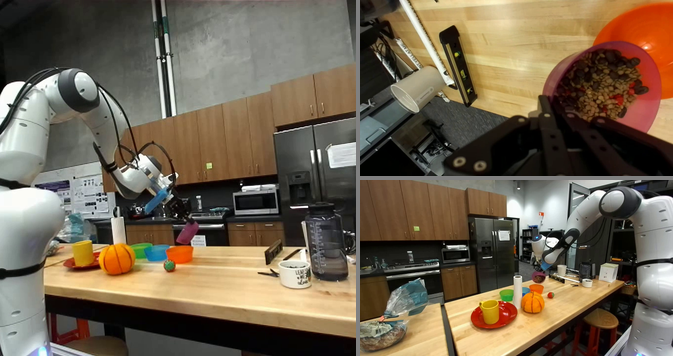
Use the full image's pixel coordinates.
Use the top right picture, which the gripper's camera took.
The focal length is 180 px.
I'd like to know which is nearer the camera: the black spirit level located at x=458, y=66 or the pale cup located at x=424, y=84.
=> black spirit level
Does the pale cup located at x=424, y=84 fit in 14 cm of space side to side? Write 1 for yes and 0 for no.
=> 1
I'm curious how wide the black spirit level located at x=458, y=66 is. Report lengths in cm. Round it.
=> 4
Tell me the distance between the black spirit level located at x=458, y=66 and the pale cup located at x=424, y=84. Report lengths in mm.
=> 147
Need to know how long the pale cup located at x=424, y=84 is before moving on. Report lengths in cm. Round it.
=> 14
